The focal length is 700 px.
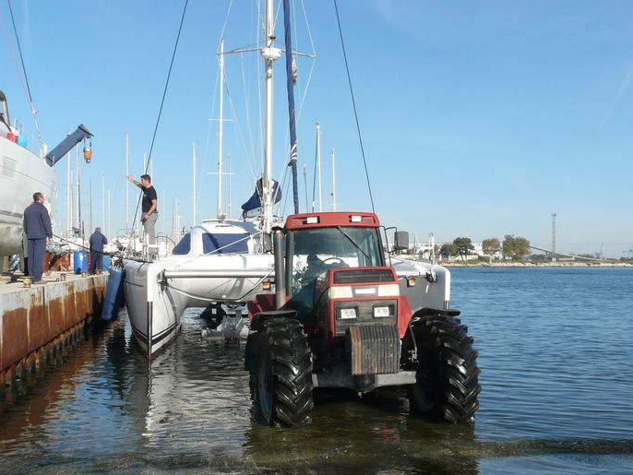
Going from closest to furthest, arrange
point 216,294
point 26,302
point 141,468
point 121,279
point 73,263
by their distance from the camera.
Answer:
point 141,468
point 26,302
point 216,294
point 121,279
point 73,263

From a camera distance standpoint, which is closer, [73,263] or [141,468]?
[141,468]

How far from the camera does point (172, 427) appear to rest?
7.06m

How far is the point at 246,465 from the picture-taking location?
5.63 m

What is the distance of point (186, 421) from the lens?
731cm

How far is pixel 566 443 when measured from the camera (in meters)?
6.58

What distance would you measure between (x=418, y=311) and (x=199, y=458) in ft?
9.68

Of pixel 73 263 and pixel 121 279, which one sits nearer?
pixel 121 279

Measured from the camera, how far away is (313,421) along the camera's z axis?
7.32m

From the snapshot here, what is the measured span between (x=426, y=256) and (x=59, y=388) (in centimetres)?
975

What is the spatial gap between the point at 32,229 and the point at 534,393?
8.79 metres

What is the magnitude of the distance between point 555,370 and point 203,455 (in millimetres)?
7361

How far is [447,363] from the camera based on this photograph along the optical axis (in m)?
6.64

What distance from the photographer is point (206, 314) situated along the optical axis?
1880cm

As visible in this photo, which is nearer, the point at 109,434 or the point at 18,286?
the point at 109,434

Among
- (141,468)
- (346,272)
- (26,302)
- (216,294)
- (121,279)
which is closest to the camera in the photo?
(141,468)

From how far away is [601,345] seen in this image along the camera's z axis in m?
15.3

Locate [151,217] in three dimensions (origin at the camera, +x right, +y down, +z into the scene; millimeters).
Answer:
(-3504, -427, 14836)

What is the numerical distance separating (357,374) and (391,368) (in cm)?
33

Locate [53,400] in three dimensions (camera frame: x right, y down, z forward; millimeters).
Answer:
(-3312, 2053, 8619)

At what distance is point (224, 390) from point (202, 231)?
192 inches

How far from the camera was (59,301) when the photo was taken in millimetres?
12567

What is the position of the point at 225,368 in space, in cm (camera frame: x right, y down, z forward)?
(-144, 208, 1101)
